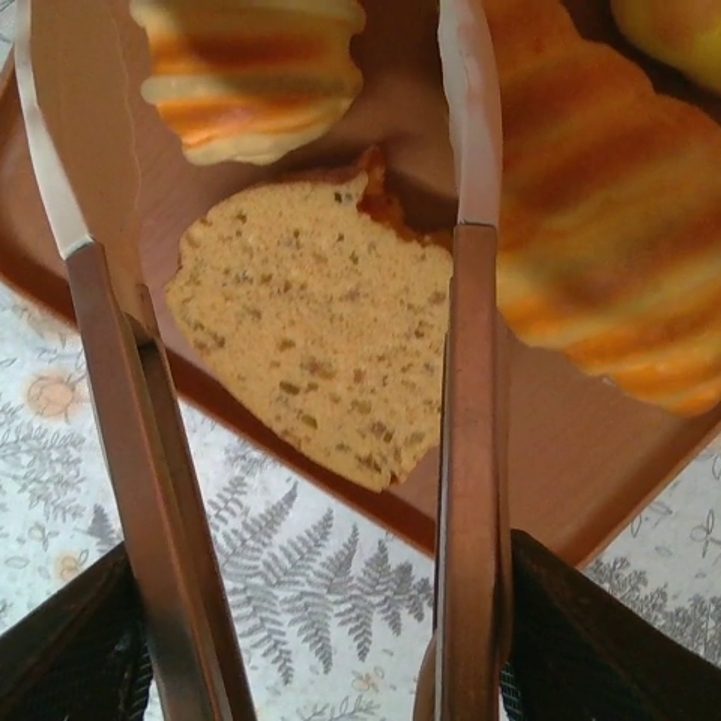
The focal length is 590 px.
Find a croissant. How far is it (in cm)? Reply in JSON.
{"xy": [624, 211], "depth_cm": 15.1}
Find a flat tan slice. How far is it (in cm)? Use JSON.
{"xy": [319, 346], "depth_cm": 19.3}
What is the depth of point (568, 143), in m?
0.153
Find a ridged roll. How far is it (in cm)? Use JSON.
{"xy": [251, 75], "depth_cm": 16.0}
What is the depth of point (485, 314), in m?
0.085
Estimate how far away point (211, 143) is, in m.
0.171
